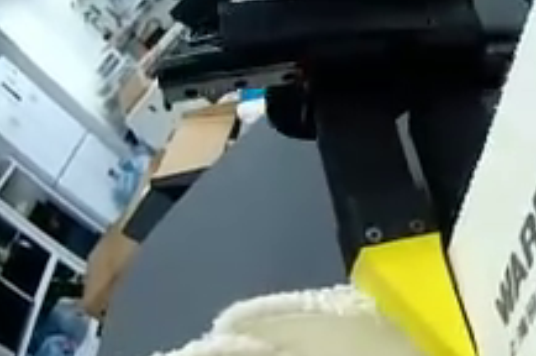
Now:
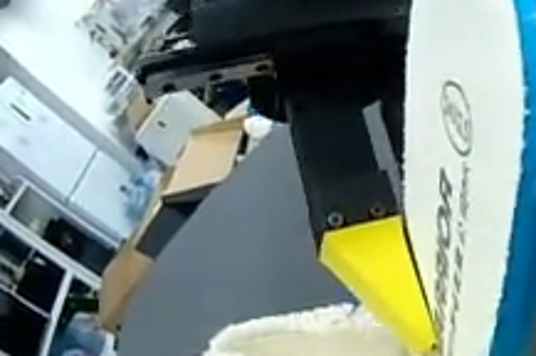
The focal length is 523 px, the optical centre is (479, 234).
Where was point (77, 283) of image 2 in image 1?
[62, 267]
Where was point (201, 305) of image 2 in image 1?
[193, 289]
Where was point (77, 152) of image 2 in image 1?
[67, 133]
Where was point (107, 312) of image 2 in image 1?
[91, 297]
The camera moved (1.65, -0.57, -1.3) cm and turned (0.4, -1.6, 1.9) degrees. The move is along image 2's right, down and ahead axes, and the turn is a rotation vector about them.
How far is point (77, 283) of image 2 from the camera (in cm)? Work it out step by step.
Same point in image 1: (62, 267)
Lens distortion: too large to triangulate
Depth by eye ≈ 285.1 cm
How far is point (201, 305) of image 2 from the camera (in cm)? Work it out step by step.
Same point in image 1: (193, 289)
Lens distortion: too large to triangulate
Depth by eye ≈ 42.2 cm
